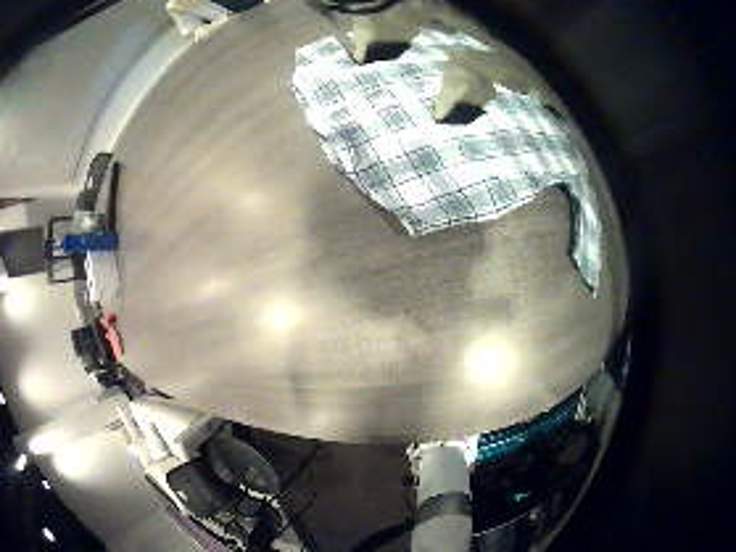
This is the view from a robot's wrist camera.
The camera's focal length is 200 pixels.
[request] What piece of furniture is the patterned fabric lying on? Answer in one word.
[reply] Table
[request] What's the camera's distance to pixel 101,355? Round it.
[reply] approximately 0.89 metres
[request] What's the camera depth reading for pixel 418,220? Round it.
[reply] approximately 0.21 metres
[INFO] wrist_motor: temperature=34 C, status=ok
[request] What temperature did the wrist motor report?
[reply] 34 C
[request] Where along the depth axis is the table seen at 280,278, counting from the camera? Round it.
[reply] approximately 0.25 metres
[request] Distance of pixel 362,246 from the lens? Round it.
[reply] approximately 0.24 metres
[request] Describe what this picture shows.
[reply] A wide, distorted view of a brownish table with a white and grey checked cloth near the top, two pale pointed shapes over it, and assorted equipment around the edges.
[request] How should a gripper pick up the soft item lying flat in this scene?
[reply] Pinch a small fold of the fabric near an edge or corner and lift it slowly.
